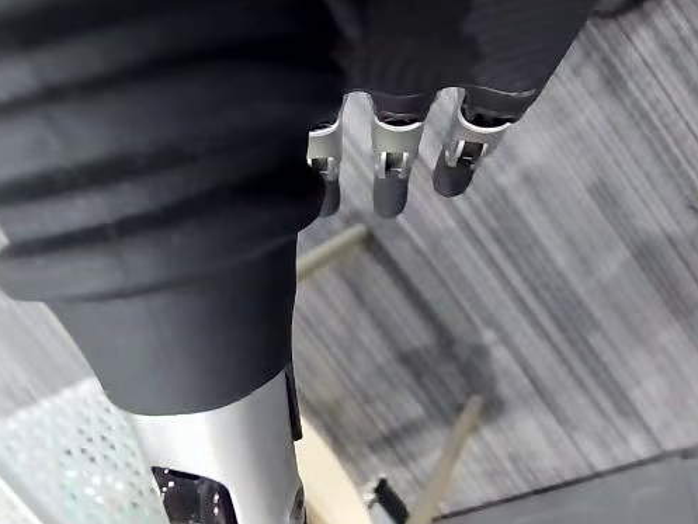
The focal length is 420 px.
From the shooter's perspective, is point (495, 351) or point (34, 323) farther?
point (34, 323)

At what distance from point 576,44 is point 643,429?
52.2 cm

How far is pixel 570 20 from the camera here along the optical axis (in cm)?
8.1

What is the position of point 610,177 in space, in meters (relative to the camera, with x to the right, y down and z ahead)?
(0.318, -0.101, 0.563)

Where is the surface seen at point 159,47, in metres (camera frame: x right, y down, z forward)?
(-0.017, -0.019, 0.040)

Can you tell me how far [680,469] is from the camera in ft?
1.903

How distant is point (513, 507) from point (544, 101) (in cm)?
63.6

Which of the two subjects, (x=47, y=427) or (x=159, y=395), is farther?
(x=47, y=427)

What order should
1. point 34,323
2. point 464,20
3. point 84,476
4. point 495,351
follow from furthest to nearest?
point 34,323 → point 495,351 → point 84,476 → point 464,20

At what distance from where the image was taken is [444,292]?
0.684 metres

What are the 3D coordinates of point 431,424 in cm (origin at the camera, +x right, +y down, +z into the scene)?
(14.9, 29.3, 75.8)

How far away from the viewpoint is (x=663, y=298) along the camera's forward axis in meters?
0.576

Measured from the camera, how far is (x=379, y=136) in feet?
0.467

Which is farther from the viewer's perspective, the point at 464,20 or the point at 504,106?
the point at 504,106

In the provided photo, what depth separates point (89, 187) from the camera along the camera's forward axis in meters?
0.041

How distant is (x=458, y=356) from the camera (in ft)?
2.307

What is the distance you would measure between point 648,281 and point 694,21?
289 millimetres

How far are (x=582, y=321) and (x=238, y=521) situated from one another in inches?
25.75

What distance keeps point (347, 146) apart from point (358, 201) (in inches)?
3.30

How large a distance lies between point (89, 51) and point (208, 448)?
0.161 ft

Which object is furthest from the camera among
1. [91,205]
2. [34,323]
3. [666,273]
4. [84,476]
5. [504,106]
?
[34,323]

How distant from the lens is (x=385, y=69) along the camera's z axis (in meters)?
0.076

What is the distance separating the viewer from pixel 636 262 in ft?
1.890
